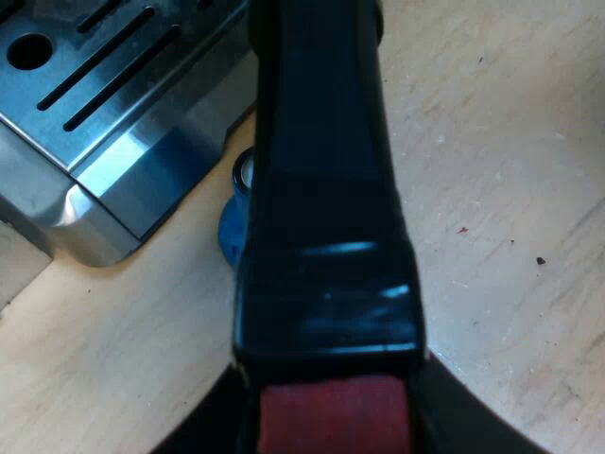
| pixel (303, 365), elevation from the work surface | 19 centimetres |
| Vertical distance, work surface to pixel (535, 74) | 0 centimetres |
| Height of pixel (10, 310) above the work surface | 0 centimetres |
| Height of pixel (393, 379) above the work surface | 19 centimetres |
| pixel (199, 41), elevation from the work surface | 6 centimetres |
